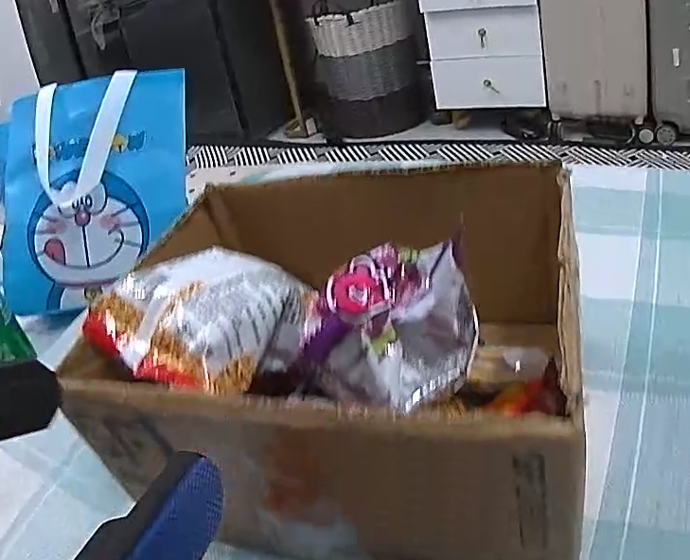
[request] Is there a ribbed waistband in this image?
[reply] No.
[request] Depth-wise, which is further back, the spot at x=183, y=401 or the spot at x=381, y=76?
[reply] Farther: the spot at x=381, y=76
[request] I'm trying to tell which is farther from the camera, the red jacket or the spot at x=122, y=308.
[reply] The camera can't see the red jacket from here.
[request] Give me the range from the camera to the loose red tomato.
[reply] I can't see the loose red tomato here.
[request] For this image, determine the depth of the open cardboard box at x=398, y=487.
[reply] The open cardboard box at x=398, y=487 sits about 197 mm away.
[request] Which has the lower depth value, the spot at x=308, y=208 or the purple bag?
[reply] The purple bag is closest.
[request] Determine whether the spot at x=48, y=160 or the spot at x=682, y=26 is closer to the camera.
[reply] It's the spot at x=48, y=160.
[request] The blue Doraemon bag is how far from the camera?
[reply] The blue Doraemon bag sits about 676 mm away.
